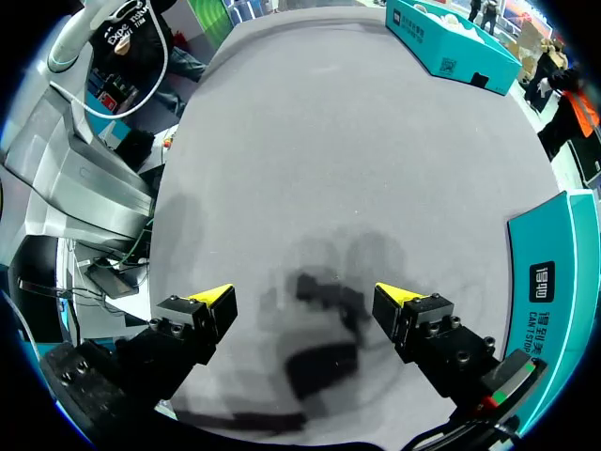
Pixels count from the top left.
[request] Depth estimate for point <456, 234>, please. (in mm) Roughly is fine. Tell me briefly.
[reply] 215 mm, roughly.
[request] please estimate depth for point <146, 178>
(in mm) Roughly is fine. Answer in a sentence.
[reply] I'd say 675 mm.
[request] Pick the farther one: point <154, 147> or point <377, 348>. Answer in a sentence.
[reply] My answer is point <154, 147>.
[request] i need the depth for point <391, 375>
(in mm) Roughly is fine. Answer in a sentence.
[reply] The depth is 176 mm.
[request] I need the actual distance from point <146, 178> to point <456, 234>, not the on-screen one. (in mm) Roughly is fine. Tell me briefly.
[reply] Roughly 1045 mm.
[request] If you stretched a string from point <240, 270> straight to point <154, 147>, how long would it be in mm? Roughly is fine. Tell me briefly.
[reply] Approximately 860 mm.
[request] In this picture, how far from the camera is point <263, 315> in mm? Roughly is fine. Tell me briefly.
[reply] About 227 mm from the camera.
